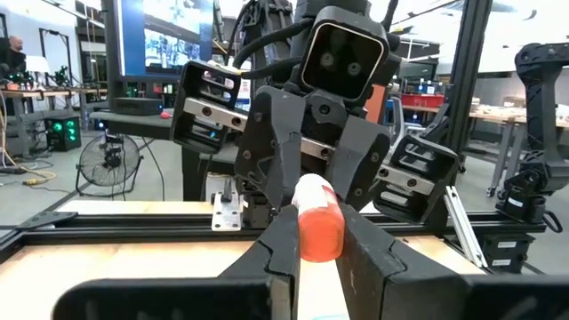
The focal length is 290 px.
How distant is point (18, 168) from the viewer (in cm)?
321.0

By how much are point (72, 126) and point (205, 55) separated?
390.3cm

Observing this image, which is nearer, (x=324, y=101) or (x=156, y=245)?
(x=324, y=101)

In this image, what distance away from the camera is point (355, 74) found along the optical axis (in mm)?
188

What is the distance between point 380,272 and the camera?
0.061 meters

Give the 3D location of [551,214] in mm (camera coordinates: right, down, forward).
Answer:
(583, 114, 627)

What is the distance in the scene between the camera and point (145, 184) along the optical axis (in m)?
3.035

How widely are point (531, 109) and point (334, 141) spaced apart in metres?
0.658

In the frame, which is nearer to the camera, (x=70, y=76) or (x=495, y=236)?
(x=495, y=236)

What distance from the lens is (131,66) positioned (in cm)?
91.2

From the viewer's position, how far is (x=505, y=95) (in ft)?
14.582

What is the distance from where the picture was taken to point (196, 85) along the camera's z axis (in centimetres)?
18.9

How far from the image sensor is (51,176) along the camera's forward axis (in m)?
3.087

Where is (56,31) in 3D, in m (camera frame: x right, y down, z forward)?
(-3.634, -2.072, 4.489)

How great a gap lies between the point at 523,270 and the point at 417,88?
4.819 meters

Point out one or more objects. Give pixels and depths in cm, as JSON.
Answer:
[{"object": "orange collar", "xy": [321, 226], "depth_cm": 9.1}]

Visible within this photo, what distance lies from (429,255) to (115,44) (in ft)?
3.249

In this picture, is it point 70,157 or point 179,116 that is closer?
point 179,116
